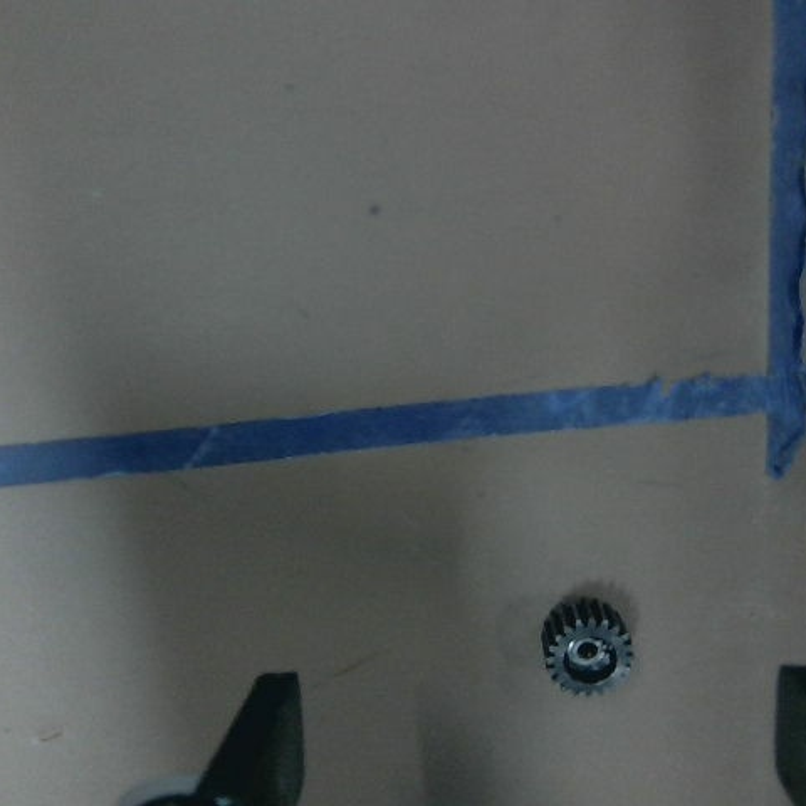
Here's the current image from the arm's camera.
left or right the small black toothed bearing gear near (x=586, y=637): right
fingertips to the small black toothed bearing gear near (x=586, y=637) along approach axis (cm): 3.3
